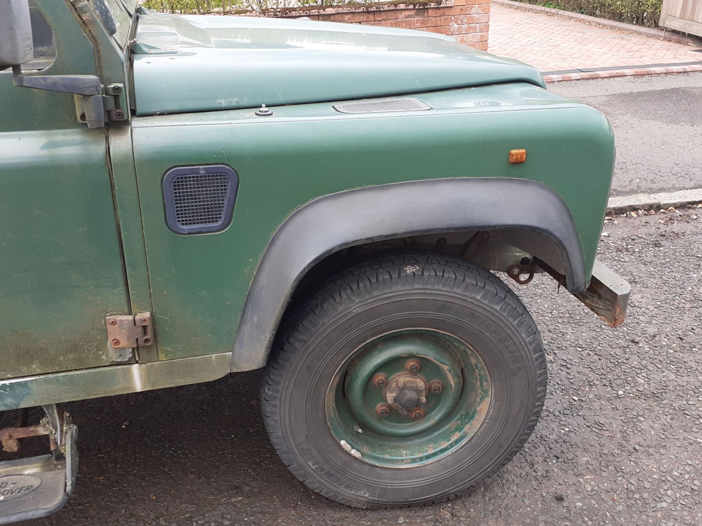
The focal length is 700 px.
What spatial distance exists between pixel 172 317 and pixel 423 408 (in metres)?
0.99

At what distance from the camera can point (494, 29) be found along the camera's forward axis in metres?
11.7

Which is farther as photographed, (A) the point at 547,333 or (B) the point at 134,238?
(A) the point at 547,333

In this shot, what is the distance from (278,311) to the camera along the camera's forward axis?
2109 millimetres

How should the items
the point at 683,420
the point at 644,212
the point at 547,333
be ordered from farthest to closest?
the point at 644,212, the point at 547,333, the point at 683,420

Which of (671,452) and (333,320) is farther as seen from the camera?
(671,452)

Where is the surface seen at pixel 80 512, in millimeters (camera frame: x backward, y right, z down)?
(-2618, -997, 922)

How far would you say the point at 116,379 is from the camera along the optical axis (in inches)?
83.7

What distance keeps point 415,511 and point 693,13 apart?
9.83 m

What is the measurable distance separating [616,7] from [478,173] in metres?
11.3

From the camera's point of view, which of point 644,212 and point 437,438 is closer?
point 437,438

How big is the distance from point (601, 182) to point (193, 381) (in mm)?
1441

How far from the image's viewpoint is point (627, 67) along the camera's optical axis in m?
8.89

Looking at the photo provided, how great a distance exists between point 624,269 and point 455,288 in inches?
99.7

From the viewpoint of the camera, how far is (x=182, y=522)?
2.57 metres

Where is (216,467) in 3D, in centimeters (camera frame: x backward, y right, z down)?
(-283, -54, 82)

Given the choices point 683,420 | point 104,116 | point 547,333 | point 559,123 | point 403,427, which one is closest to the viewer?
point 104,116

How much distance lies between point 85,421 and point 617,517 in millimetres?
2221

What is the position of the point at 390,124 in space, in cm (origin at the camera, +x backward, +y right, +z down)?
(-207, 12, -41)

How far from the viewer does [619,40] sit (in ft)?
35.2

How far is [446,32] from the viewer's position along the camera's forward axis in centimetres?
815

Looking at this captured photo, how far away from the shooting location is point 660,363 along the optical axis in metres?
3.48

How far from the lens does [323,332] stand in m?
2.22
